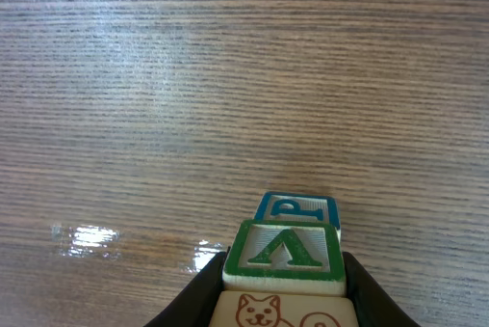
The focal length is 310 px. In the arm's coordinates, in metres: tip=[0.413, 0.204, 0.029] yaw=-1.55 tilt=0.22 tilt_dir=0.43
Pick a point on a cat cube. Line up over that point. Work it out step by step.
Cat cube: at (285, 256)
Spot straight below the gripper: (283, 267)
Offset right in the picture ~ 0.001 m
Offset up in the picture ~ 0.009 m
Picture right, in the arm's axes = (cos(yaw), sin(yaw)) = (cos(-1.55), sin(-1.55)) = (0.021, -1.000)
Picture up, in the arm's axes = (-sin(yaw), cos(yaw)) = (1.000, 0.021)
Move = offset right * picture right + offset up * picture up = 0.001 * (0.021, -1.000) + 0.009 * (1.000, 0.021) = (0.009, -0.001) m
Goal = tip + move = (0.413, 0.204) + (0.009, -0.001) = (0.422, 0.203) m
Distance to move = sqrt(0.009**2 + (-0.001)**2) = 0.009 m
Lined up already (within 0.02 m)? 0.009 < 0.02, so yes
